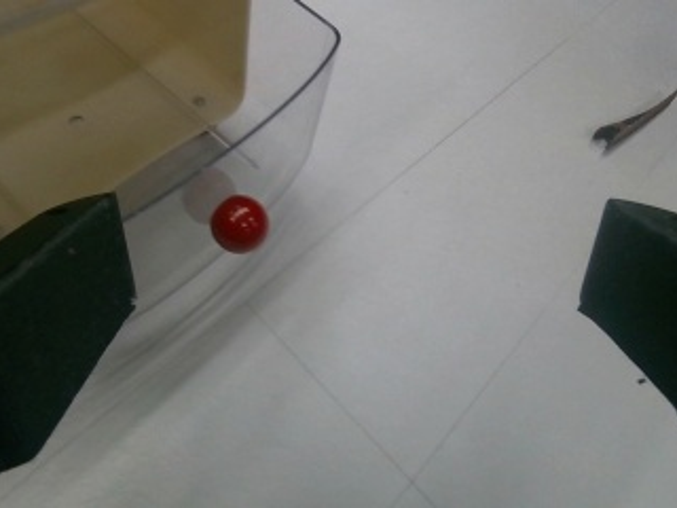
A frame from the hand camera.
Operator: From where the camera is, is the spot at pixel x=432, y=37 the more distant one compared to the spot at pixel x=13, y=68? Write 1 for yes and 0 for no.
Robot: 1
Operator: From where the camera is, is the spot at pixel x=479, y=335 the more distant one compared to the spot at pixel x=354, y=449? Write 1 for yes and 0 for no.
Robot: 1
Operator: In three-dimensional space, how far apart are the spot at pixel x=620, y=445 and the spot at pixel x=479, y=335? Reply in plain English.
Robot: The straight-line distance between the spot at pixel x=620, y=445 and the spot at pixel x=479, y=335 is 7.1 centimeters.
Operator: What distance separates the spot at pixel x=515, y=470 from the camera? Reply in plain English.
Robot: The range from the camera to the spot at pixel x=515, y=470 is 17.6 centimeters.
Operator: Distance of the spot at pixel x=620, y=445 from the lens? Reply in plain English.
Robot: The distance between the lens and the spot at pixel x=620, y=445 is 19.0 centimeters.
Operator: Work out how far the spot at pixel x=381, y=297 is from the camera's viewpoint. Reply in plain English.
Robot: The spot at pixel x=381, y=297 is at a depth of 19.6 centimeters.
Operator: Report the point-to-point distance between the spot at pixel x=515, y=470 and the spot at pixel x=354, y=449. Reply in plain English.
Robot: The distance separating the spot at pixel x=515, y=470 and the spot at pixel x=354, y=449 is roughly 6.3 centimeters.
